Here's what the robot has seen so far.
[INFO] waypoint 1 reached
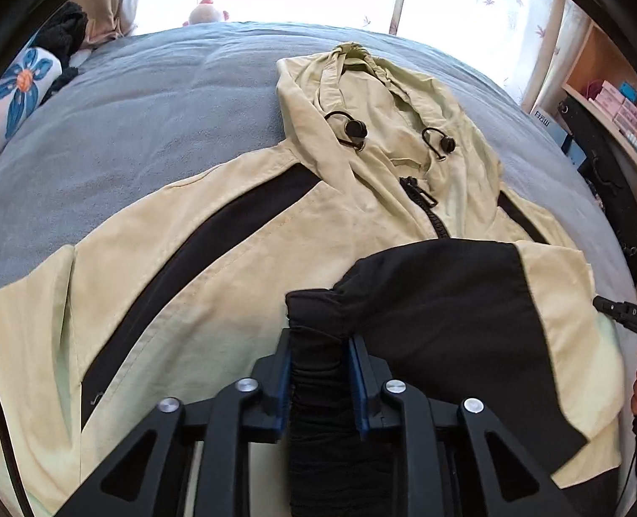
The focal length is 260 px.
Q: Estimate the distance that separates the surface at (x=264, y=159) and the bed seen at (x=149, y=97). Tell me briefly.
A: Straight line: 23.8 centimeters.
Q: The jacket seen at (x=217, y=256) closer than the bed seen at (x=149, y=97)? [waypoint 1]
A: Yes.
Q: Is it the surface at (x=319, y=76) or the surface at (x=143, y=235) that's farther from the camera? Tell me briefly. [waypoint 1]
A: That's the surface at (x=319, y=76).
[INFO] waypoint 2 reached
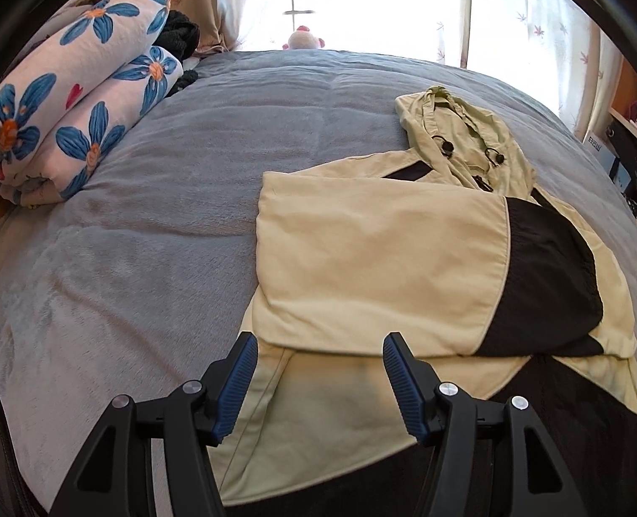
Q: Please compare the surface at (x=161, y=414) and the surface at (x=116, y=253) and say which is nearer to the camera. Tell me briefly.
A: The nearer one is the surface at (x=161, y=414).
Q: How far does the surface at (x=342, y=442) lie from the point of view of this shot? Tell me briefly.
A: It's about 13.4 centimeters away.
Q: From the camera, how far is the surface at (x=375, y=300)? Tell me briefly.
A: That's 19.5 centimeters.
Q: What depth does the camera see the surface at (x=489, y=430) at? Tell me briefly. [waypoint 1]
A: 4.7 centimeters or so.
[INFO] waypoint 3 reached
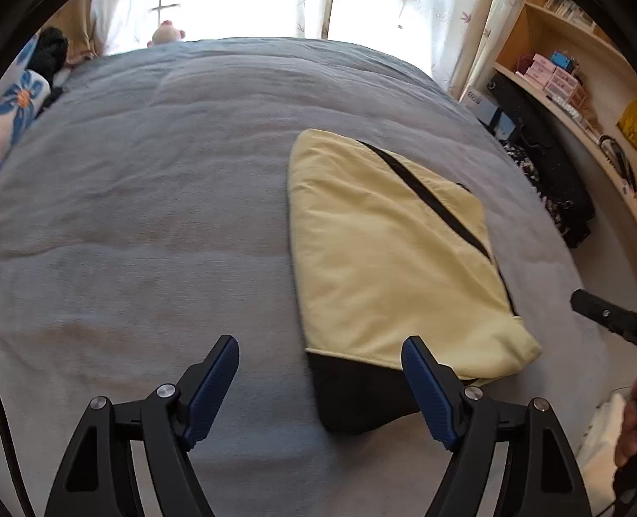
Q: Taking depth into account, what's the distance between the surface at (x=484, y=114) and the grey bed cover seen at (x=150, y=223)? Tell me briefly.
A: About 139.6 centimeters apart.
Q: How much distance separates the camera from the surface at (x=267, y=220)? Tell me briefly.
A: 26.6 centimeters, roughly.
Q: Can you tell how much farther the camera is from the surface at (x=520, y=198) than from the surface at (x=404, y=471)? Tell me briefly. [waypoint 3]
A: Close to 30.8 centimeters.
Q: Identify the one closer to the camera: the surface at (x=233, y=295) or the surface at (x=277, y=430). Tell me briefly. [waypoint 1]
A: The surface at (x=277, y=430) is closer.
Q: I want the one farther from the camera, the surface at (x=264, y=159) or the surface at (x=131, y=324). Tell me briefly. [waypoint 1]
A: The farther one is the surface at (x=264, y=159).
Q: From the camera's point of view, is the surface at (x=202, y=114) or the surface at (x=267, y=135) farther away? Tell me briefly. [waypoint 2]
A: Looks like the surface at (x=202, y=114).
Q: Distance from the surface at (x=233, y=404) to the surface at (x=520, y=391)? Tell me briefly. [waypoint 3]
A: My estimate is 33.0 centimeters.
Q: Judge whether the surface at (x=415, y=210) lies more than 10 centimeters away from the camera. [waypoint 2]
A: Yes.
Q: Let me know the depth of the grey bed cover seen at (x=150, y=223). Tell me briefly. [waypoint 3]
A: Its depth is about 23.4 centimeters.
